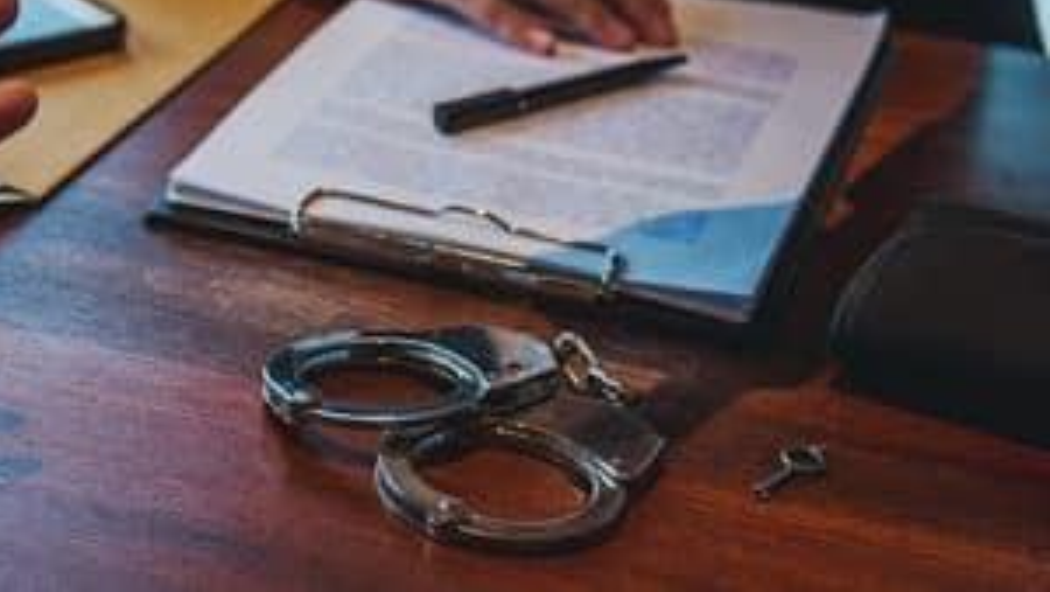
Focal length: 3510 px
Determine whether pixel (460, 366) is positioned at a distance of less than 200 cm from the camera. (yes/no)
Yes
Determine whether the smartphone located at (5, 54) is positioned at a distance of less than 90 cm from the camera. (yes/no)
No
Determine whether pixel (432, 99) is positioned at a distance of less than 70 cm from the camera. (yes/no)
No
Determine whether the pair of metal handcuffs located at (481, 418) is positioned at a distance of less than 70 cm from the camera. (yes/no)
No
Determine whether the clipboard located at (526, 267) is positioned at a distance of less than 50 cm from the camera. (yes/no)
No
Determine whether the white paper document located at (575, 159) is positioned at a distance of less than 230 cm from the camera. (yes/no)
Yes
